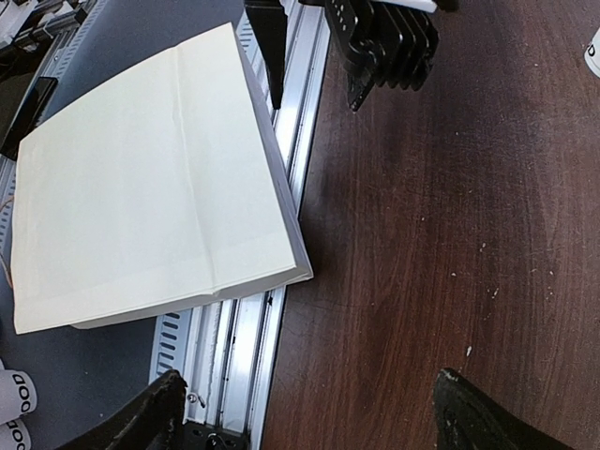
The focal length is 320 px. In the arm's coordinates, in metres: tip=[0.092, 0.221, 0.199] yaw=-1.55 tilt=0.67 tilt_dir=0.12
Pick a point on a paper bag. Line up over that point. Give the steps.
Paper bag: at (155, 205)
Where the gripper would land: (327, 335)
Gap right in the picture ≈ -0.108 m
Gap up in the picture ≈ 0.092 m
Picture right, in the arm's axes = (cos(yaw), sin(yaw)) = (cos(-1.55), sin(-1.55)) = (0.021, -1.000)
Picture up, in the arm's axes = (-sin(yaw), cos(yaw)) = (1.000, 0.021)
Move = gap right × picture right + gap up × picture up = -0.108 × (0.021, -1.000) + 0.092 × (1.000, 0.021) = (0.090, 0.110) m
Goal = tip + move = (0.092, 0.221) + (0.090, 0.110) = (0.182, 0.331) m
Distance to move = √(0.090² + 0.110²) = 0.142 m
Lined up to begin with (within 0.02 m)? 0.142 ≥ 0.02, so no
